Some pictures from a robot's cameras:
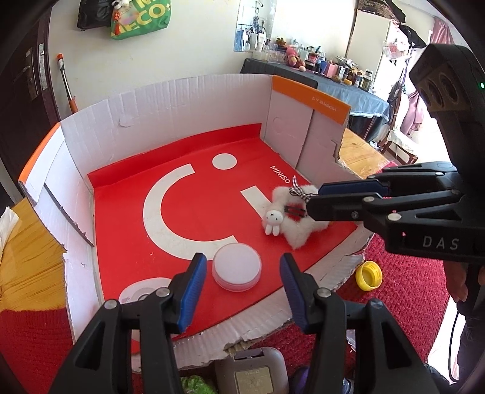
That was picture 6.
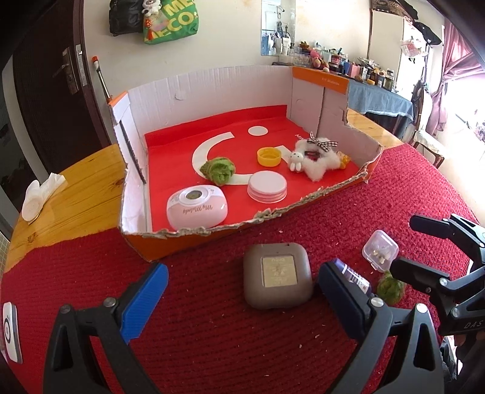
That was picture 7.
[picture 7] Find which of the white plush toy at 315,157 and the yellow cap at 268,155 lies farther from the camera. the yellow cap
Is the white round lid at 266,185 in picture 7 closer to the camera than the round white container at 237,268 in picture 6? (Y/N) N
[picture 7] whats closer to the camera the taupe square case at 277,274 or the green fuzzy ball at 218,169 the taupe square case
